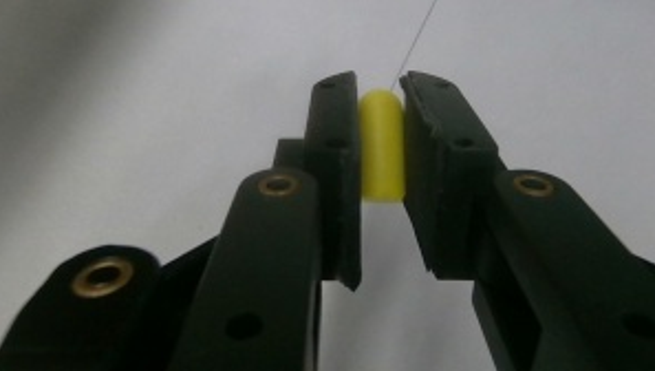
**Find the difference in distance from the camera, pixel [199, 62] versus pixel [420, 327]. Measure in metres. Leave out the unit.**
0.021

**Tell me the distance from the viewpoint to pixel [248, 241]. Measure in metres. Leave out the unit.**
0.066

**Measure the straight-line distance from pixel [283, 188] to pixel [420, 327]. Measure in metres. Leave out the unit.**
0.072

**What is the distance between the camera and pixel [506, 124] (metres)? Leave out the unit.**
0.148

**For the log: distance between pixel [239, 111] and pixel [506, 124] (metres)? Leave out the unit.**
0.083

